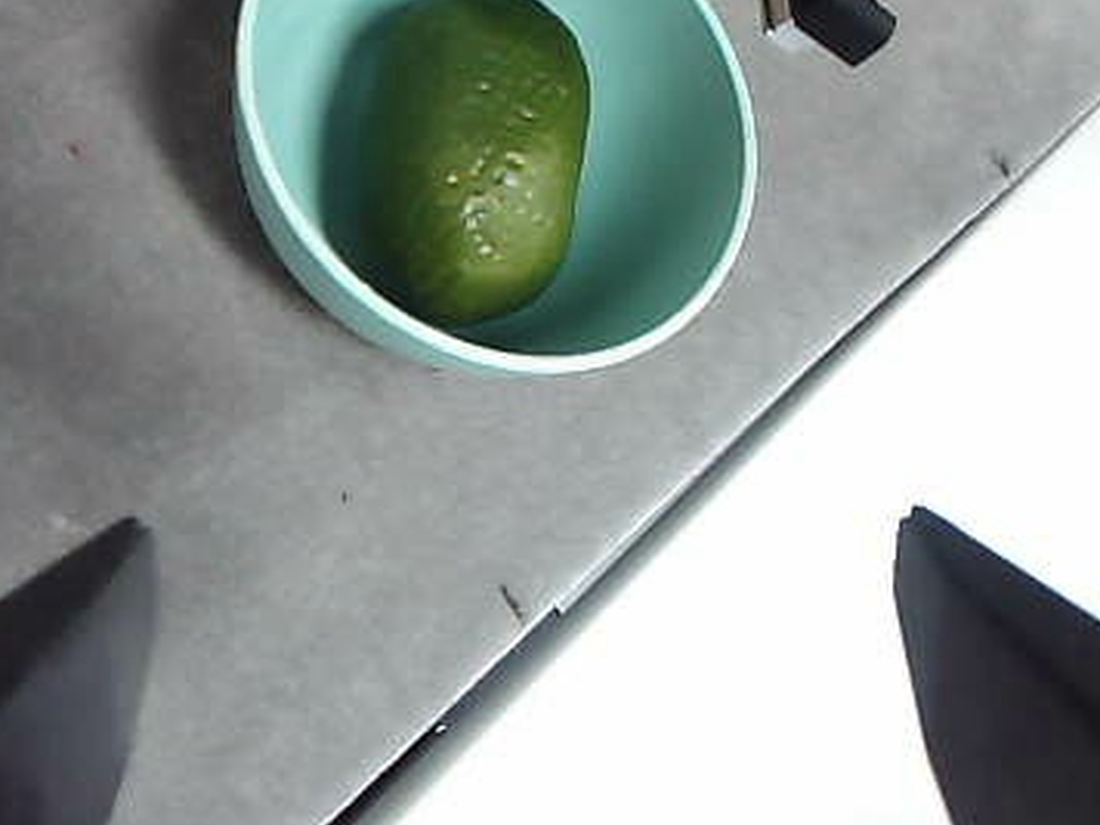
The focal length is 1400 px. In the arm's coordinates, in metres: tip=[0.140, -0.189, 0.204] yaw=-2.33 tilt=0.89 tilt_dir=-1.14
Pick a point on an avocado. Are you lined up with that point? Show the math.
Avocado: at (480, 149)
Where the gripper would land if lowered straight down: (150, 748)
Offset right in the image: about 0.048 m
Offset up in the image: about 0.117 m
Image right, in the arm's axes = (cos(yaw), sin(yaw)) = (cos(-2.33), sin(-2.33)) = (-0.688, -0.725)
Image up, in the arm's axes = (-sin(yaw), cos(yaw)) = (0.725, -0.688)
Move = offset right * image right + offset up * image up = 0.048 * (-0.688, -0.725) + 0.117 * (0.725, -0.688) = (0.052, -0.115) m
New position = tip + move = (0.140, -0.189) + (0.052, -0.115) = (0.192, -0.304) m
Length of the move = sqrt(0.052^2 + (-0.115)^2) = 0.126 m
Lined up (within 0.02 m)? 0.126 >= 0.02, so no
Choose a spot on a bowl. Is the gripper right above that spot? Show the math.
Bowl: at (668, 91)
Where the gripper would land if lowered straight down: (150, 748)
Offset right in the image: about 0.100 m
Offset up in the image: about 0.149 m
Image right, in the arm's axes = (cos(yaw), sin(yaw)) = (cos(-2.33), sin(-2.33)) = (-0.688, -0.725)
Image up, in the arm's axes = (-sin(yaw), cos(yaw)) = (0.725, -0.688)
Move = offset right * image right + offset up * image up = 0.100 * (-0.688, -0.725) + 0.149 * (0.725, -0.688) = (0.039, -0.175) m
New position = tip + move = (0.140, -0.189) + (0.039, -0.175) = (0.179, -0.364) m
Length of the move = sqrt(0.039^2 + (-0.175)^2) = 0.179 m
Lined up (within 0.02 m)? 0.179 >= 0.02, so no
